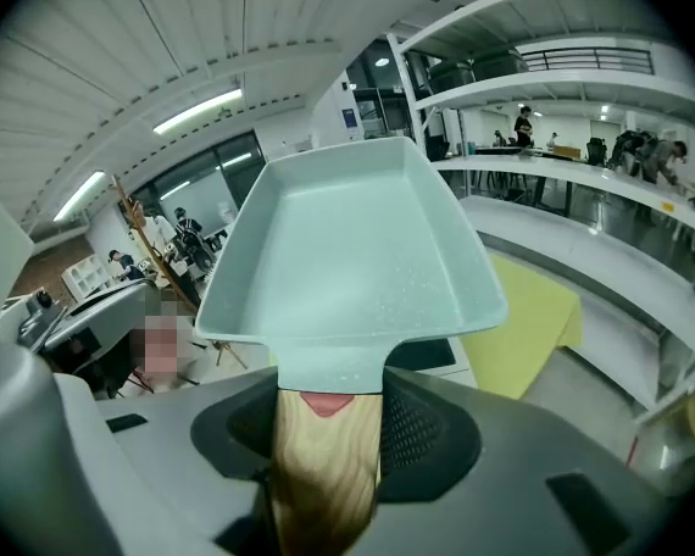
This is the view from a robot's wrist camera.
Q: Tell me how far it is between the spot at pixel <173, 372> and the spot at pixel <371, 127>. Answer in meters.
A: 6.01
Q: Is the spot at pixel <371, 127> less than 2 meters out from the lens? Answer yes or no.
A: No.
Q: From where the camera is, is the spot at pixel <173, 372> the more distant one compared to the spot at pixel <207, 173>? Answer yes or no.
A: No.
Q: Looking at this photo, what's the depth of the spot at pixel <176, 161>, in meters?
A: 2.50
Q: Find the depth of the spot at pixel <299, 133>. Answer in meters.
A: 3.27
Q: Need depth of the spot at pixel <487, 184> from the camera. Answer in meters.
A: 3.19
